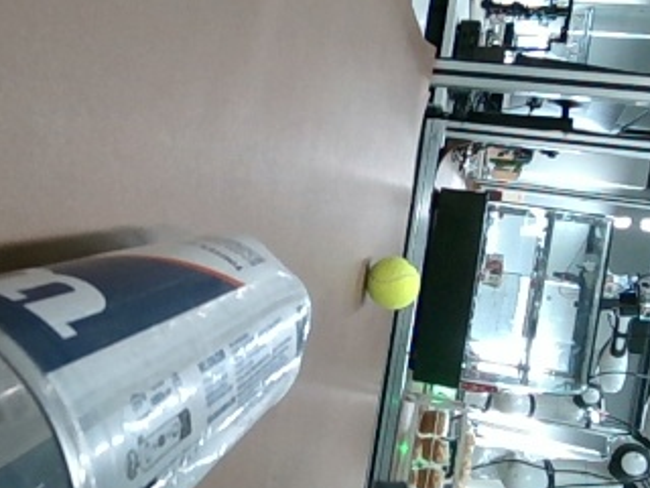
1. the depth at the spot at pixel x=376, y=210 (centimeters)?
103.3 centimetres
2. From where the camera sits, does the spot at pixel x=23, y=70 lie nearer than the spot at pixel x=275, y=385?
Yes
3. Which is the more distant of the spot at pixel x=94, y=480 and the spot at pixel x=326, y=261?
The spot at pixel x=326, y=261
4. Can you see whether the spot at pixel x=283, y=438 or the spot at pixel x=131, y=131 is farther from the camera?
The spot at pixel x=283, y=438
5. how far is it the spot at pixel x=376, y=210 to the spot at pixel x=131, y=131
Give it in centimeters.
75.0 centimetres
